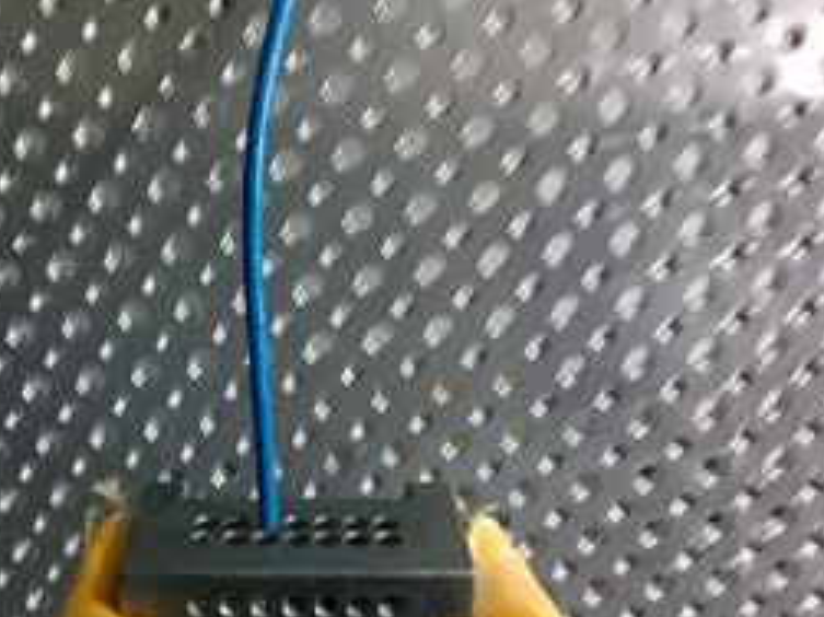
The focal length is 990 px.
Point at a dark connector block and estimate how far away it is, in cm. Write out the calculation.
Position in the image: (297, 605)
Endpoints: (120, 563), (471, 572)
Size in the image = √((471 - 120)² + (572 - 563)²) = 351 px
Physical size ≈ 4.1 cm
Depth = focal length · physical size / size in the image = 990 · 4.1 / 351 = 11.6 cm
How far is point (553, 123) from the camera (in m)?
0.299
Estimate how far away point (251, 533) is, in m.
0.121
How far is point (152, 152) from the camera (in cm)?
31.3
